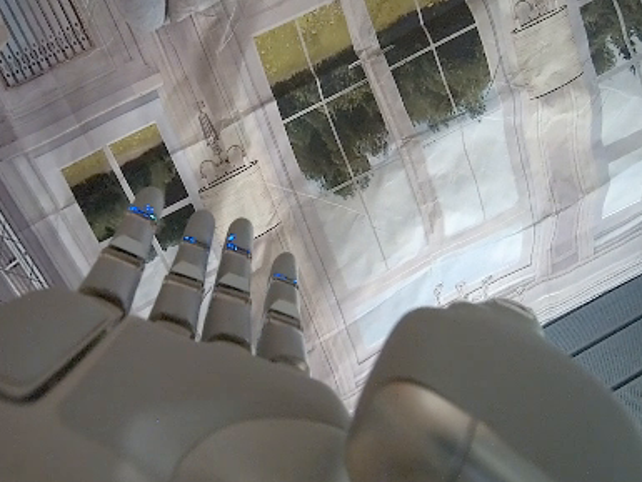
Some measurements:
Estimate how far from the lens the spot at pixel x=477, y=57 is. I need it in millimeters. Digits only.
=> 687
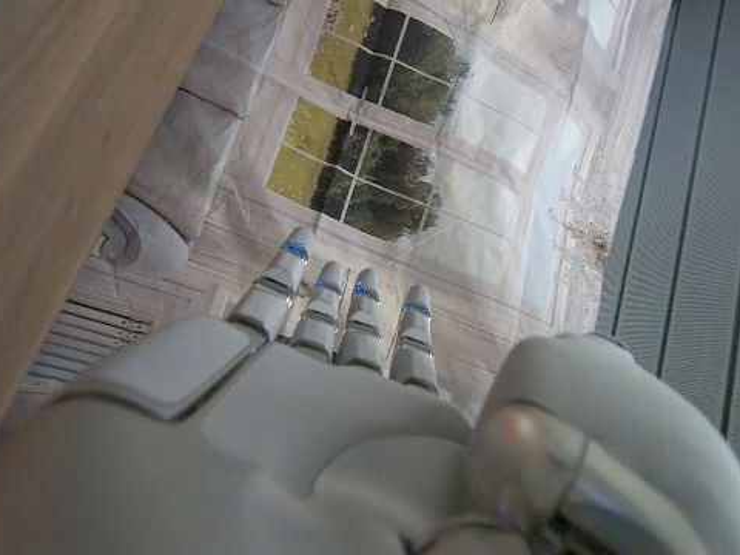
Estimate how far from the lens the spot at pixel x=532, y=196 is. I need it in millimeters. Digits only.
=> 627
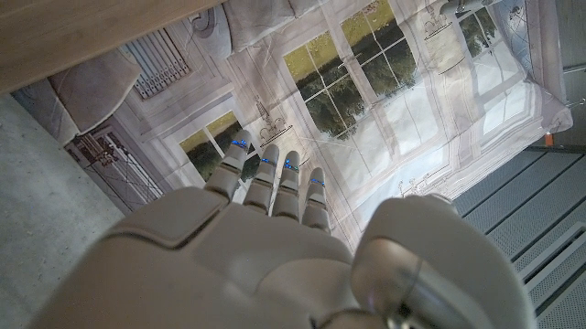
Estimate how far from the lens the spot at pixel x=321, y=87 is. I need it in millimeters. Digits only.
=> 595
